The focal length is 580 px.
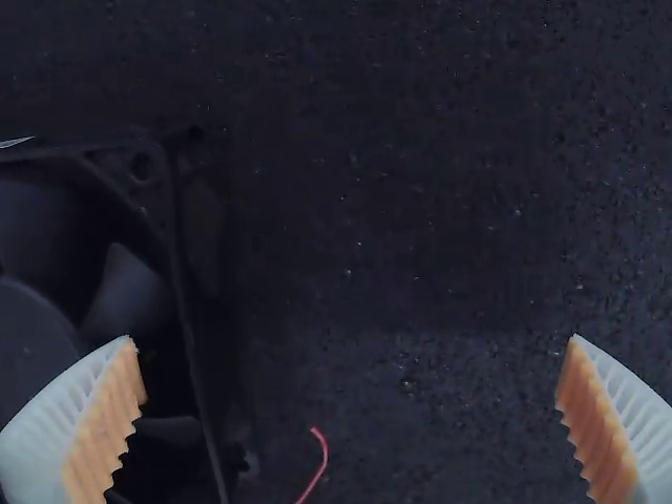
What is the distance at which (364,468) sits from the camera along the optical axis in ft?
0.461

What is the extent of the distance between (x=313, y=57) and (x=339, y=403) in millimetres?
78

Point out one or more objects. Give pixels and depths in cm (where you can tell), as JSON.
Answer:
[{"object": "thin red wire", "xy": [324, 455]}, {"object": "fan", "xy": [105, 295], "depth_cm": 9.9}]

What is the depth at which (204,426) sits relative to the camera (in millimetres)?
102

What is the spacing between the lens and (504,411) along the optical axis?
0.132m

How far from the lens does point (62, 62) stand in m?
0.108

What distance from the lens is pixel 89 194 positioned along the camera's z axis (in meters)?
0.091

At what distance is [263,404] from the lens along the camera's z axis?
0.135 meters

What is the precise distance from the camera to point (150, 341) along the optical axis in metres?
0.102

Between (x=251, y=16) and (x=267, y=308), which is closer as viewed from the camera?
(x=251, y=16)

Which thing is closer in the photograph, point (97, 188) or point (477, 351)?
point (97, 188)

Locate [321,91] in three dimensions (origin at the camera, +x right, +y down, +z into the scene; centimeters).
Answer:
(-0.4, -3.4, 10.9)

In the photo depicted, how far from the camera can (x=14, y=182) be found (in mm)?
91

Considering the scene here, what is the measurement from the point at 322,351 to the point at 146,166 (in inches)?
2.42

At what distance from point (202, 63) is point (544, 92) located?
7.0cm

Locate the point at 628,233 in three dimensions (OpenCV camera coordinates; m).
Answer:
(0.064, -0.007, 0.115)

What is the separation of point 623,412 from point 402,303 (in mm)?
54
